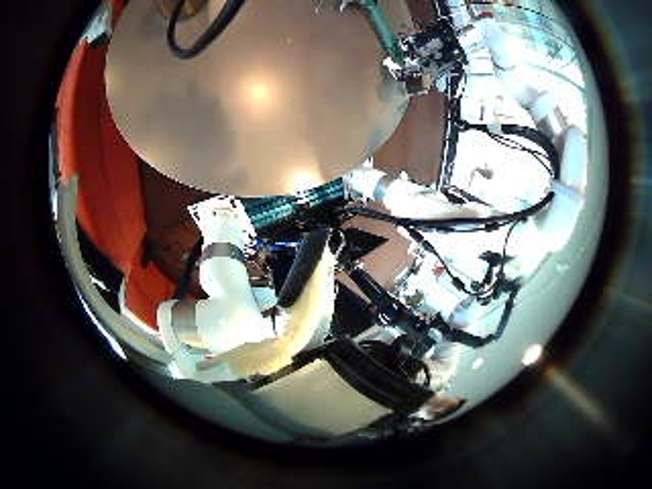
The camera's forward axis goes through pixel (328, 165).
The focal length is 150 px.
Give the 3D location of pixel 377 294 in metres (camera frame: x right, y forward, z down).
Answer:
(0.225, 0.547, 0.586)

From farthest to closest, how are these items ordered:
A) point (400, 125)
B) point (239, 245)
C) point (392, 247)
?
point (392, 247) → point (400, 125) → point (239, 245)

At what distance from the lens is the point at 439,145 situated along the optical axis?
2.52 metres

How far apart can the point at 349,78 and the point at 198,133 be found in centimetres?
35.3

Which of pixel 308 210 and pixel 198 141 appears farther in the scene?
pixel 308 210

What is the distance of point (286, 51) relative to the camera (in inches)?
10.30

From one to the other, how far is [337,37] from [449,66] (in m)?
0.32

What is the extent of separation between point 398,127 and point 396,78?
4.986 feet

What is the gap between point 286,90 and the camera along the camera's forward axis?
28.7 cm

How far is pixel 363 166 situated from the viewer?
1.749 ft

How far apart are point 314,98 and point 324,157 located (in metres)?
0.14

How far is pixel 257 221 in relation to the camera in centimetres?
40.3

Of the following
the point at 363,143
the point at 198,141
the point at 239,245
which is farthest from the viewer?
the point at 363,143

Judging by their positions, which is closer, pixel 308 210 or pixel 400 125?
pixel 308 210

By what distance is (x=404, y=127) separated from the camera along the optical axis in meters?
1.80

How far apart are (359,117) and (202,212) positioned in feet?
1.56

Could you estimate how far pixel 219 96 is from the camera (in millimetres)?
227

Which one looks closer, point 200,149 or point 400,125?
point 200,149

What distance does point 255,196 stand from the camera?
0.31m

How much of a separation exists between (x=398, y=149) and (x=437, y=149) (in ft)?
4.41

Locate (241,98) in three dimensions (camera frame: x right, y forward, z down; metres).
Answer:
(-0.162, 0.249, -0.124)

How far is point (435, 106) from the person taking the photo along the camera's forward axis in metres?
2.14

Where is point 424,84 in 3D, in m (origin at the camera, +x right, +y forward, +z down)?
(0.259, 0.340, -0.217)
